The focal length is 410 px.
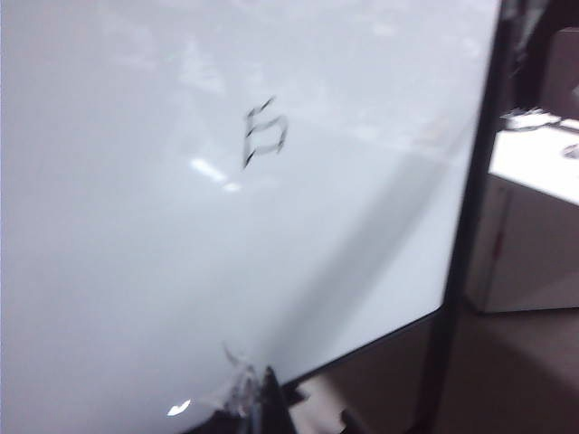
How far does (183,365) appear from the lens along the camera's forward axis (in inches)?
18.59

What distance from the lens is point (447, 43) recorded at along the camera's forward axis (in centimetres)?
50.0

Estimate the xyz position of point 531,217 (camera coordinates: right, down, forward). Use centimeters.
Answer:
(87.7, -0.2, 154.6)

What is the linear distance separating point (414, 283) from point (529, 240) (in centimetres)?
116.3

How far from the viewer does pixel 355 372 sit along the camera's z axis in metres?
1.49

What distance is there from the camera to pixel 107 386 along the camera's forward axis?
429mm

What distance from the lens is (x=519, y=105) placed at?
5.676 ft

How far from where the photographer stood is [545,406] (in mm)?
1337

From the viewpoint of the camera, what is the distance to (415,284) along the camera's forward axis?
670 mm

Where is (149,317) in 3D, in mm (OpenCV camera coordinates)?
(-151, 103, 423)

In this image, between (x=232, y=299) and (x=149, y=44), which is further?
(x=232, y=299)

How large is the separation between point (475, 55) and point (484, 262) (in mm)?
1323

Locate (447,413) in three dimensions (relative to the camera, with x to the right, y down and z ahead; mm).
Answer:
(480, 625, 1319)

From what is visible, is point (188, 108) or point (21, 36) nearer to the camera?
point (21, 36)

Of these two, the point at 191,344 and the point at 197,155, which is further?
the point at 191,344

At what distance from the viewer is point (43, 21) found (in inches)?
11.21

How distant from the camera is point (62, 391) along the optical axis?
1.330ft

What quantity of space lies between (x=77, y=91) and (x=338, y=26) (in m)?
0.25

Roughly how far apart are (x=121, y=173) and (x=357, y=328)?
1.391 feet

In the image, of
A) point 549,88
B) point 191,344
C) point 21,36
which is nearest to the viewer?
point 21,36

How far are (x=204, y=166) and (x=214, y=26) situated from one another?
0.398 feet

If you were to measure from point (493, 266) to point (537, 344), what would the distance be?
0.34 meters

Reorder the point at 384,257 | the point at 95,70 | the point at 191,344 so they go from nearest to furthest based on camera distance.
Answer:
the point at 95,70
the point at 191,344
the point at 384,257
